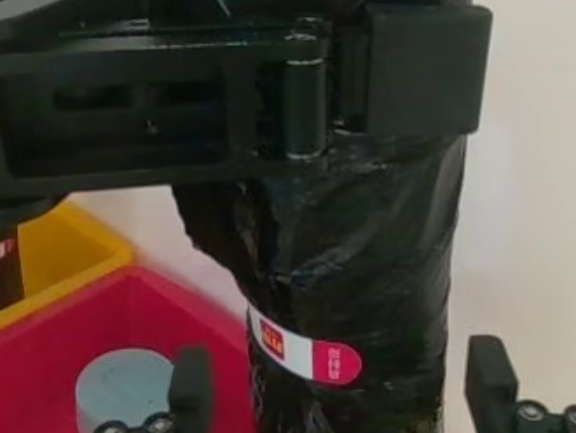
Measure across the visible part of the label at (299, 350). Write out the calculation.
Actual span ≈ 2.3 cm
Opposite edges: (252, 332), (358, 374)
Span in pixels = sqrt((358 - 252)^2 + (374 - 332)^2) = 114 px
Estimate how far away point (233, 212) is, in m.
0.113
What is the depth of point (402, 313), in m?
0.120
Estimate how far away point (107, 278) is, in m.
0.412
